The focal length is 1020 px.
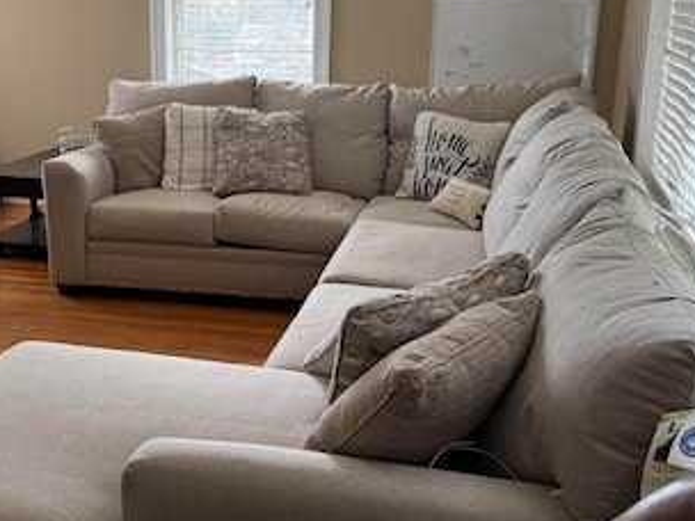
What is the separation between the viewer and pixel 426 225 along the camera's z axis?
13.0 ft

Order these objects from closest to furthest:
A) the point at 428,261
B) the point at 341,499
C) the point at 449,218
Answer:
the point at 341,499
the point at 428,261
the point at 449,218

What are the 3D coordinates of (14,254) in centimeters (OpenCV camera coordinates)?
(-164, -3, 488)

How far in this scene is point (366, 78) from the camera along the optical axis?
18.1 feet

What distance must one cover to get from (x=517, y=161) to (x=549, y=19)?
1963 millimetres

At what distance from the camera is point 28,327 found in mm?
3937

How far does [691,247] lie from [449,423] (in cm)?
125

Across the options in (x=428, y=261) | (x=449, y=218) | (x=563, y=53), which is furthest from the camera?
(x=563, y=53)

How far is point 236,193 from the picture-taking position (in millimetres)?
4385

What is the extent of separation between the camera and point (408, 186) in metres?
4.43

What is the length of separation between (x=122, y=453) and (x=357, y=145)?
282 centimetres

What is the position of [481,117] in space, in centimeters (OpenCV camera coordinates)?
(57, -62, 447)

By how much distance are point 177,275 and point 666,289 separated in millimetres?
2861

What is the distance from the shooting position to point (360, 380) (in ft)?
5.80

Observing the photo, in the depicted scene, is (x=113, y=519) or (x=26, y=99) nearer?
(x=113, y=519)

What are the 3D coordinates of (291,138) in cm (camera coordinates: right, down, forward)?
(-25, -54, 447)

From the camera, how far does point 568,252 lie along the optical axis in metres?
2.07

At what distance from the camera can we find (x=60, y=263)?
4318mm

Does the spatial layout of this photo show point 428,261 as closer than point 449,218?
Yes

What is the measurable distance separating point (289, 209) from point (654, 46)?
5.03ft

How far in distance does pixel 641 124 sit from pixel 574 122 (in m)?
0.74

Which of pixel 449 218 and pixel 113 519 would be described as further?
pixel 449 218

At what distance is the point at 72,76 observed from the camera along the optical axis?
576cm
